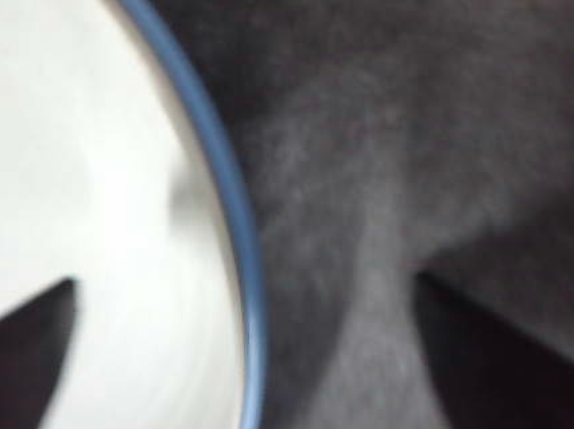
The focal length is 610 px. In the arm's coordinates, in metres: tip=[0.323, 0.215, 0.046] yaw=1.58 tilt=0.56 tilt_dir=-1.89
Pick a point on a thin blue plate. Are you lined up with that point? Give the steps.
Thin blue plate: pixel (187, 84)
Spot straight below the gripper: (250, 294)
Offset right in the image ≈ -0.014 m
Offset up in the image ≈ 0.042 m
Image right, in the arm's axes = (cos(yaw), sin(yaw)) = (cos(1.58), sin(1.58)) = (-0.009, 1.000)
Image up, in the arm's axes = (-sin(yaw), cos(yaw)) = (-1.000, -0.009)
Move = offset right * image right + offset up * image up = -0.014 * (-0.009, 1.000) + 0.042 * (-1.000, -0.009) = (-0.042, -0.014) m
Target = tip + move = (0.323, 0.215) + (-0.042, -0.014) = (0.281, 0.201) m
Distance to move = sqrt((-0.042)^2 + (-0.014)^2) = 0.044 m
Lined up (within 0.02 m)? 0.044 >= 0.02, so no
